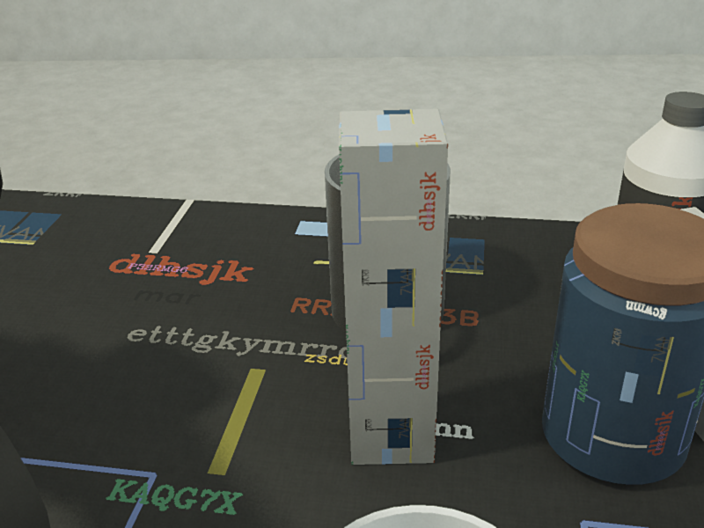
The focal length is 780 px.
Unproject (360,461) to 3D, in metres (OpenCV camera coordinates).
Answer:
(0.005, 0.110, 0.432)

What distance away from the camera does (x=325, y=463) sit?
436 millimetres

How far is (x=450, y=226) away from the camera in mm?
652

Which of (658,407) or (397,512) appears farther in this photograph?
(658,407)

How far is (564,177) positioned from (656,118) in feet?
1.869

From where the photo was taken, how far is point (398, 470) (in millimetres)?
430

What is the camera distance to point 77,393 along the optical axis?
490 millimetres

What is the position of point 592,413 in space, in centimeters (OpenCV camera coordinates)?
(12.2, 7.6, 39.5)

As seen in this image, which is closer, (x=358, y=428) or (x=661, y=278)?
(x=661, y=278)

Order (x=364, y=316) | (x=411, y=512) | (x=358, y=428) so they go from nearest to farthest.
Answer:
(x=411, y=512)
(x=364, y=316)
(x=358, y=428)

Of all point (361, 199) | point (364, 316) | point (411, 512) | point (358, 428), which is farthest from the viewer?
point (358, 428)

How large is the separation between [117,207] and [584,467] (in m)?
0.464

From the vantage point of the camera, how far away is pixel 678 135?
1.681 feet

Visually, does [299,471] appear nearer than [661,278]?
No

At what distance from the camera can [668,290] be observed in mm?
347

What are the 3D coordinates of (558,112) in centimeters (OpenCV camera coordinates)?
(69.8, -51.4, 263.7)

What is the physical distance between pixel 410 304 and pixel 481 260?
244mm

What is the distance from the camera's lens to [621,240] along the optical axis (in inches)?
14.69

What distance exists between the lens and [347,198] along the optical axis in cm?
34.3

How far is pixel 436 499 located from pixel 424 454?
2.6cm

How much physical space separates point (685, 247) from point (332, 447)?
218 mm

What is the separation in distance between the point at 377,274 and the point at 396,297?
17 millimetres

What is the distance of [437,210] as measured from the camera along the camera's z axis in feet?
1.136
